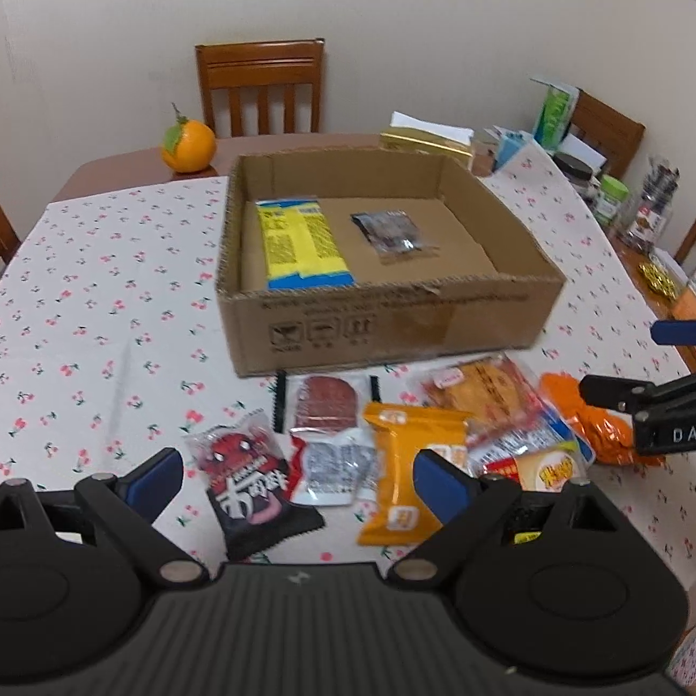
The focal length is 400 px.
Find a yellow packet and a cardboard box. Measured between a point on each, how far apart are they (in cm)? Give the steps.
Yellow packet: pixel (301, 245), depth ≈ 33.4 cm
Cardboard box: pixel (389, 331), depth ≈ 26.3 cm
Gap across the image ≈ 9.8 cm
Depth gap = 33.4 - 26.3 = 7.1 cm
Total distance = √(gap across the image² + depth gap²) = √(9.8² + 7.1²) = 12.1 cm
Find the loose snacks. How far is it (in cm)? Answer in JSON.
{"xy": [396, 464], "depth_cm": 19.8}
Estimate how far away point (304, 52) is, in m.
0.927
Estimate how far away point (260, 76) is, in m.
0.968
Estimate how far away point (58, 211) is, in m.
0.465
